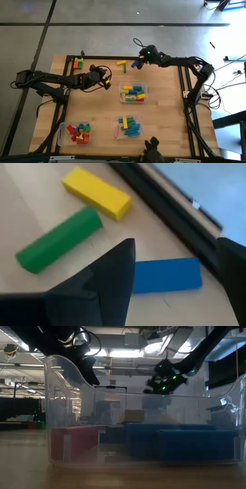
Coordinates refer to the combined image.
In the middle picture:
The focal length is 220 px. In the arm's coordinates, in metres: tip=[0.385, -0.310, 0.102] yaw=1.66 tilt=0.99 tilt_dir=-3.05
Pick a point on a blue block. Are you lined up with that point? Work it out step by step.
Blue block: at (165, 276)
Going straight down, the gripper lands at: (168, 303)
Offset right in the image ≈ -0.002 m
Offset up in the image ≈ 0.019 m
Image right, in the arm's axes = (cos(yaw), sin(yaw)) = (cos(1.66), sin(1.66)) = (-0.089, 0.996)
Image up, in the arm's axes = (-sin(yaw), cos(yaw)) = (-0.996, -0.089)
Move = offset right × image right + offset up × image up = -0.002 × (-0.089, 0.996) + 0.019 × (-0.996, -0.089) = (-0.019, -0.004) m
New position = tip + move = (0.385, -0.310) + (-0.019, -0.004) = (0.366, -0.314) m
Distance to move = √((-0.019)² + (-0.004)²) = 0.019 m
Lined up (within 0.02 m)? 0.019 < 0.02, so yes
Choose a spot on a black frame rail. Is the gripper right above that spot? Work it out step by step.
Black frame rail: at (161, 200)
Going straight down, the gripper lands at: (168, 303)
Offset right in the image ≈ -0.004 m
Offset up in the image ≈ 0.097 m
Image right, in the arm's axes = (cos(yaw), sin(yaw)) = (cos(1.66), sin(1.66)) = (-0.089, 0.996)
Image up, in the arm's axes = (-sin(yaw), cos(yaw)) = (-0.996, -0.089)
Move = offset right × image right + offset up × image up = -0.004 × (-0.089, 0.996) + 0.097 × (-0.996, -0.089) = (-0.096, -0.013) m
New position = tip + move = (0.385, -0.310) + (-0.096, -0.013) = (0.289, -0.323) m
Distance to move = √((-0.096)² + (-0.013)²) = 0.097 m
Lined up (within 0.02 m)? 0.097 ≥ 0.02, so no
